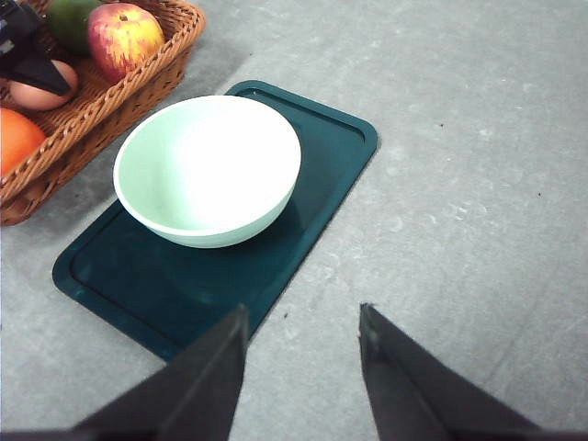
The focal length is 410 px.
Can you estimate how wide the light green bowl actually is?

0.126 metres

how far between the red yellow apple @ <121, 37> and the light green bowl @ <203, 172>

0.143 metres

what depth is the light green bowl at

0.349 metres

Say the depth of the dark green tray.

0.307 metres

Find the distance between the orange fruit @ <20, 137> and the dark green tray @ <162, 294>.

0.168 metres

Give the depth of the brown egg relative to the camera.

0.376 metres

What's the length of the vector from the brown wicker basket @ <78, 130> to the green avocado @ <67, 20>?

0.166 metres

